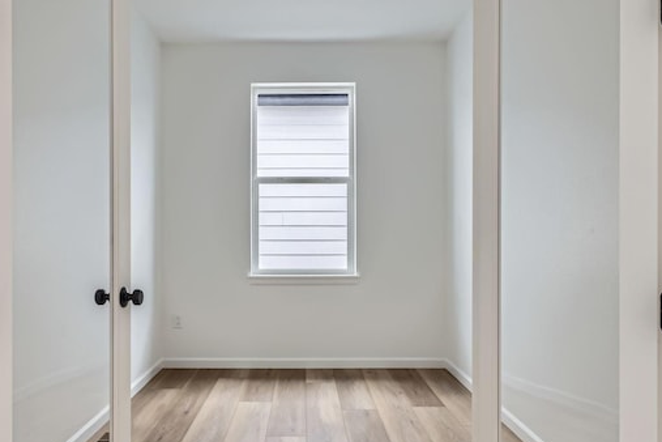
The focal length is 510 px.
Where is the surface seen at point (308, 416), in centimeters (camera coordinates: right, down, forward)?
(-14, 123, 316)

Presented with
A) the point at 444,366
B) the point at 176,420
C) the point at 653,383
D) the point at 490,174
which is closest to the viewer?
the point at 653,383

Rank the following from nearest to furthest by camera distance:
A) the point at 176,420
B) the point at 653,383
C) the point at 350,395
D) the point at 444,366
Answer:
the point at 653,383 < the point at 176,420 < the point at 350,395 < the point at 444,366

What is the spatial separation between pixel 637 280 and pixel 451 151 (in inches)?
132

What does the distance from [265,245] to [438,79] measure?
208cm

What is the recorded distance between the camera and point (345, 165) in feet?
14.8

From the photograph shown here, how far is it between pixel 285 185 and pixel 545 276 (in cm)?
312

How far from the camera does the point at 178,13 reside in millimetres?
3833

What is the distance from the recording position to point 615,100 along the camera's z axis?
1.34 meters

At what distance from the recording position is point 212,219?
4383 millimetres

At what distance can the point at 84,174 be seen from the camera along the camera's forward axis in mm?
1477

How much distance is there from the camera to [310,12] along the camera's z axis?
3888 millimetres

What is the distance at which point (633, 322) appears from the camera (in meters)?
1.08

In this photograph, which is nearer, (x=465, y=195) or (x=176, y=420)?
(x=176, y=420)

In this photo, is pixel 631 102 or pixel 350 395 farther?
pixel 350 395

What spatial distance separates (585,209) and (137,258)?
3.11 meters

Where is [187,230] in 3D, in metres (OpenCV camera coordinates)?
(-1.25, 0.09, 4.36)

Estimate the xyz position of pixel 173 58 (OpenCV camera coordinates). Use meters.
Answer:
(-1.37, -1.41, 4.39)

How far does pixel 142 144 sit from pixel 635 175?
3.48m

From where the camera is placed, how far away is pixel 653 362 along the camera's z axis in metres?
1.04

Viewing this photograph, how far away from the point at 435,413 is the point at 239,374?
1.69 meters

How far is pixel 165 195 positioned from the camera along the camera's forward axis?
4.37 meters

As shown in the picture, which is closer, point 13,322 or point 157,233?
point 13,322
